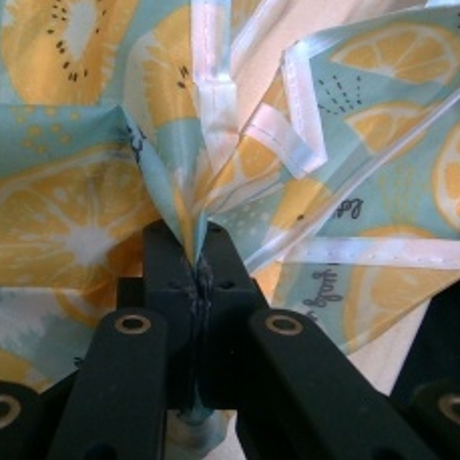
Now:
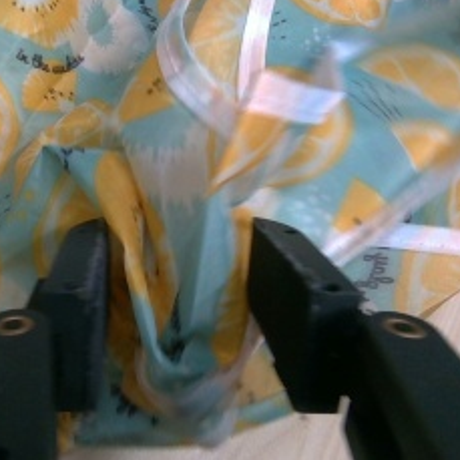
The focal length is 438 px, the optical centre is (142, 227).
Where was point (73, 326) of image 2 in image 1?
on the gripper
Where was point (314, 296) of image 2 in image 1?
on the gripper
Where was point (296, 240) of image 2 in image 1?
on the gripper
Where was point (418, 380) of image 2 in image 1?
on the gripper
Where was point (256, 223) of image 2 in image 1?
on the gripper
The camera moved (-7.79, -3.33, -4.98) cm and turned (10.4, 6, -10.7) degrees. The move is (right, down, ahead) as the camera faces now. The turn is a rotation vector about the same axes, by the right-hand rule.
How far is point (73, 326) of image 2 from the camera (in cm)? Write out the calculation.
Match in image 1: it moves with the camera, so can't triangulate
Depth by eye ≈ 7.4 cm
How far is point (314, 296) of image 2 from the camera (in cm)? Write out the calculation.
Match in image 1: it moves with the camera, so can't triangulate
Depth by eye ≈ 7.2 cm
